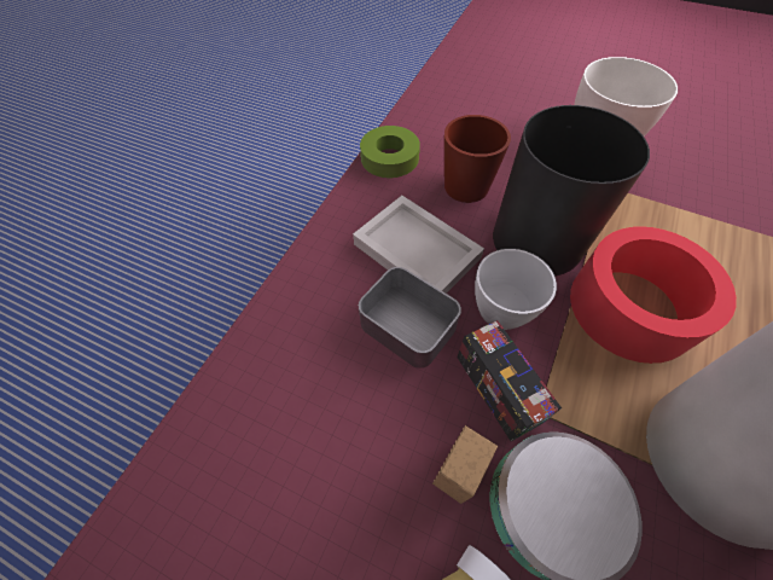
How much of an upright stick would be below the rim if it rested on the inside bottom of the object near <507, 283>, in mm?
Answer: 39 mm
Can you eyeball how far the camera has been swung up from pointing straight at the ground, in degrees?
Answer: 33°
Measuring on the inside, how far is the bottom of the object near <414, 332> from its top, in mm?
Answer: 29 mm
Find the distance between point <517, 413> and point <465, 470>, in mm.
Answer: 54 mm
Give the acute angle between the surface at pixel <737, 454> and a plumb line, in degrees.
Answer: 3°
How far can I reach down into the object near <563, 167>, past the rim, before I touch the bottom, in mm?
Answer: 112 mm
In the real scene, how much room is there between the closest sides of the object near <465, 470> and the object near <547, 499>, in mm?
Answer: 10 mm
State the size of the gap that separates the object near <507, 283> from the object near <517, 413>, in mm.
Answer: 7 mm
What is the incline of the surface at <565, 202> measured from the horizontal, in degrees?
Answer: 89°
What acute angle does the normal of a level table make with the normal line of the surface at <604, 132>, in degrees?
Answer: 90°
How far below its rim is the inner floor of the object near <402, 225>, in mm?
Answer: 8 mm
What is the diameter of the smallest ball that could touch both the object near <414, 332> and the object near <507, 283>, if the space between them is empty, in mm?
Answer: 16 mm
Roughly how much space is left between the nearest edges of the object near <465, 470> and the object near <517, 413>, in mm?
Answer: 26 mm
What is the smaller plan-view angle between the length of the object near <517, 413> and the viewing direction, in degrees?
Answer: 26°
